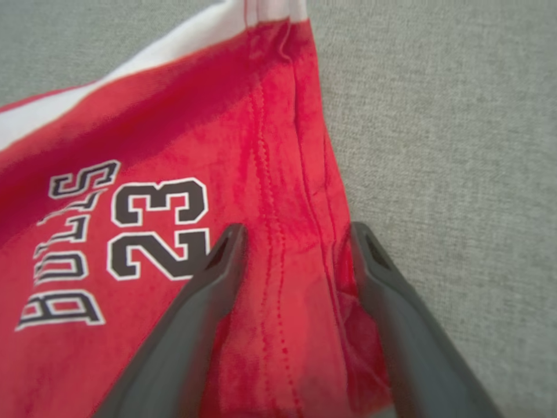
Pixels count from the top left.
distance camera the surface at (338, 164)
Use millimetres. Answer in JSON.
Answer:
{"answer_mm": 105}
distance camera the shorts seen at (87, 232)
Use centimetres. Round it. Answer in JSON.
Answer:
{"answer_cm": 10}
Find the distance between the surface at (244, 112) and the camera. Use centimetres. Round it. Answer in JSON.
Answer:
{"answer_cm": 11}
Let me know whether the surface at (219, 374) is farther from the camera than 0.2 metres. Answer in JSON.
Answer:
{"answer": false}
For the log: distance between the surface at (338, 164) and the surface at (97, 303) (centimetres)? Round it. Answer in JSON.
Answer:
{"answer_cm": 9}
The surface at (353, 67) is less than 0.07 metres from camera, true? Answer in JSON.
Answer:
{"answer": false}
